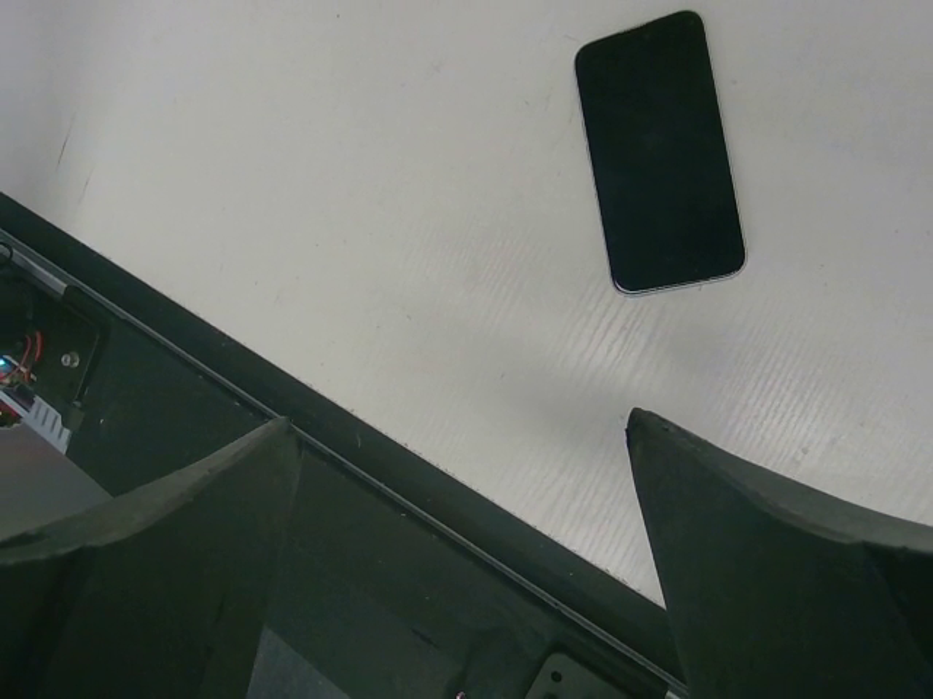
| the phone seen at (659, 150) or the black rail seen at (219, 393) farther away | black rail |
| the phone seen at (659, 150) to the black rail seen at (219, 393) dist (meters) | 0.336 |
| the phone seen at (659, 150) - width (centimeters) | 6.9 |
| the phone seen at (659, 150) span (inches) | 5.7 |
